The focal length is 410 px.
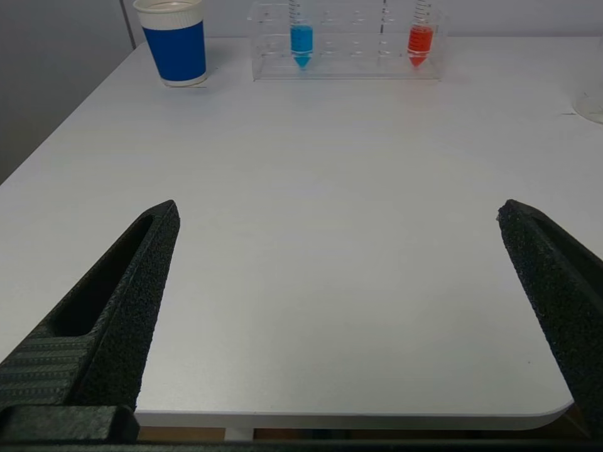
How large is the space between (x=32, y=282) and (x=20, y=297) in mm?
13

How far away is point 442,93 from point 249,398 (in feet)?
1.368

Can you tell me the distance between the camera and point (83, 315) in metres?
0.081

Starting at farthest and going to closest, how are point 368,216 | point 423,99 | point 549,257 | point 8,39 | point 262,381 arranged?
point 8,39, point 423,99, point 368,216, point 262,381, point 549,257

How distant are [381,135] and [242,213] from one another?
0.173 m

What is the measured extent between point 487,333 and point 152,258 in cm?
21.0

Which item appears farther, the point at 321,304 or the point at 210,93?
the point at 210,93

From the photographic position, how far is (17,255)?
0.980ft

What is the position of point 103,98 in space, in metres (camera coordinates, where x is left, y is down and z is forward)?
(0.241, -0.156, 0.496)

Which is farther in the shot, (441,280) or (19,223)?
(19,223)

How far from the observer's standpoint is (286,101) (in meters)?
0.475

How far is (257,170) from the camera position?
369mm

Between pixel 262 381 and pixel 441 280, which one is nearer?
pixel 262 381

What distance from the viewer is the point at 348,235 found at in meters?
0.303

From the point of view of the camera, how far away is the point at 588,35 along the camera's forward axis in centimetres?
63.4

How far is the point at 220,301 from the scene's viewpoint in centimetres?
26.2

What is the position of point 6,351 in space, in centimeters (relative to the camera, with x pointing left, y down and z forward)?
(17.5, 7.4, 24.2)

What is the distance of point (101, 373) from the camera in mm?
73

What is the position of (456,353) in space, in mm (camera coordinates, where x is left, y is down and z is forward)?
(-89, 73, 230)

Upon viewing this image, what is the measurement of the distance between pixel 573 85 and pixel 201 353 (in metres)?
0.529

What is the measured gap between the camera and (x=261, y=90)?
49.9 cm

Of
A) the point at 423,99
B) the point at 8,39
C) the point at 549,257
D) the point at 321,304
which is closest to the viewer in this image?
the point at 549,257

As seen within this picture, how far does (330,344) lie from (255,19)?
0.514 m
